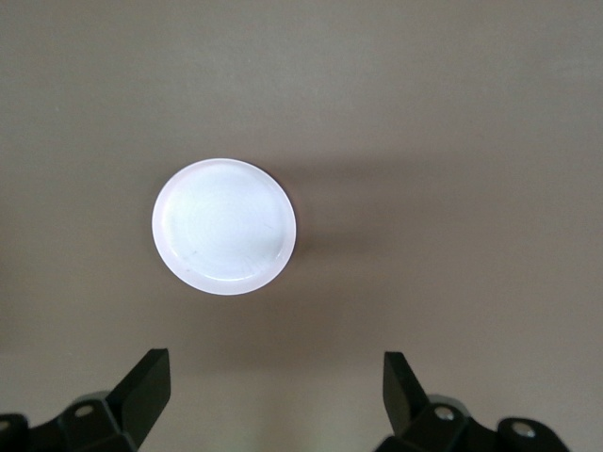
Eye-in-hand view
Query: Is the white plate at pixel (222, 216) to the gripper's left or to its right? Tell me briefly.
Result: Left, as far as I can tell.
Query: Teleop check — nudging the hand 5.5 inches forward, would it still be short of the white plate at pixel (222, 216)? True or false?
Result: True.
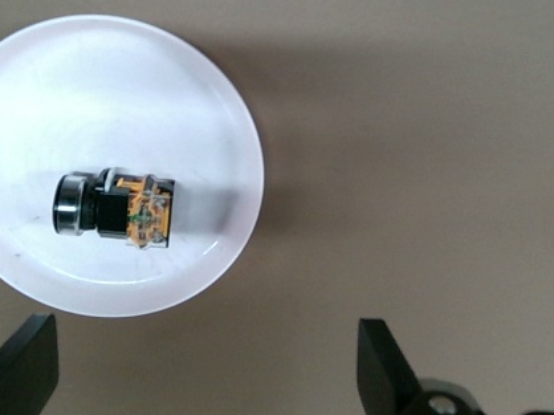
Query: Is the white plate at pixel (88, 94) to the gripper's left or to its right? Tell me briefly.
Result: Left, as far as I can tell.
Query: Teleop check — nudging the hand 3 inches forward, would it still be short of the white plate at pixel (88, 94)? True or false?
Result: True.
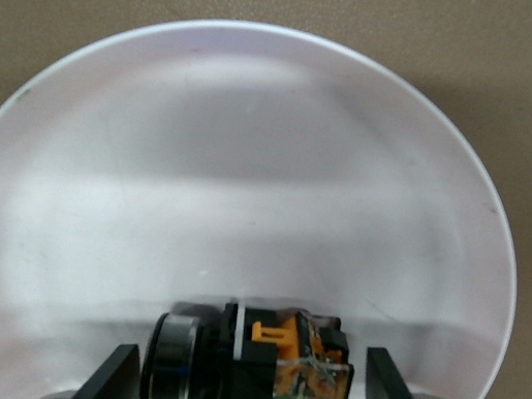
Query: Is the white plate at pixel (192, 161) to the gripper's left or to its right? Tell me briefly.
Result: Left, as far as I can tell.
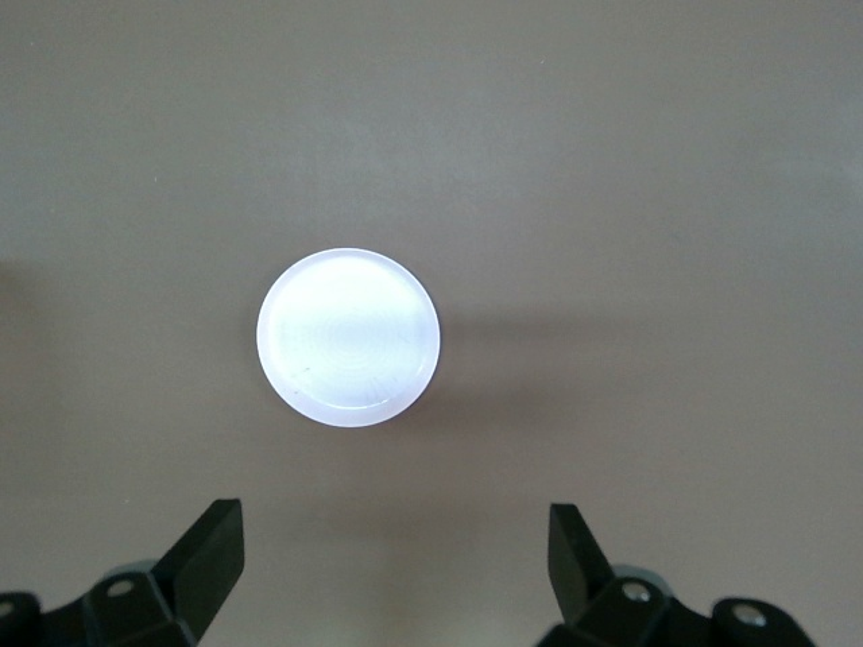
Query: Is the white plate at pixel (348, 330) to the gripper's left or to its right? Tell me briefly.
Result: Left, as far as I can tell.
